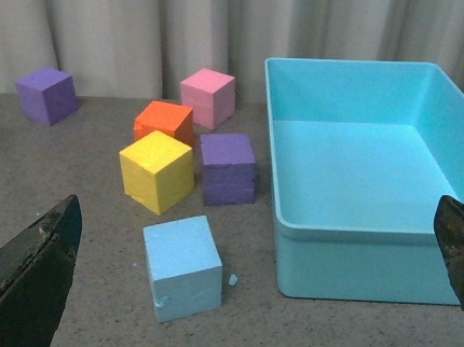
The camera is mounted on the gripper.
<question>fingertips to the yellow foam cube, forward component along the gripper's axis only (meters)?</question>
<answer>0.287</answer>
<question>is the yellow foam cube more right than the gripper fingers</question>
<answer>No.</answer>
